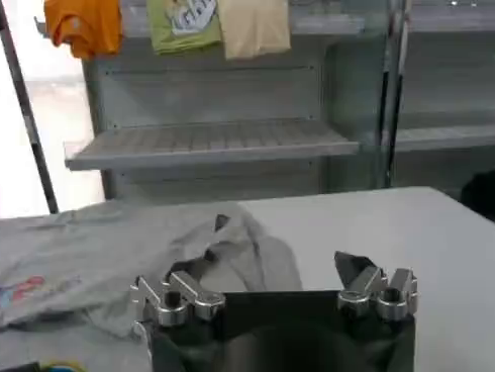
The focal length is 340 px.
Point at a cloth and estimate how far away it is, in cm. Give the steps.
Location: (256, 32)
Opposite edges: (221, 30), (288, 26)
Size in pixels = sqrt((288 - 221)^2 + (30 - 26)^2) = 67 px
Actual size: about 18.6 cm
Depth = focal length * actual size / size in pixels = 340 * 18.6 / 67 = 94.4 cm
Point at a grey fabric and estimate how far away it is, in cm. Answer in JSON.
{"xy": [88, 248], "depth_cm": 40.8}
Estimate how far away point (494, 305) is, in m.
0.301
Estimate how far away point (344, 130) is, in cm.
121.0
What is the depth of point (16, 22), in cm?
134.5
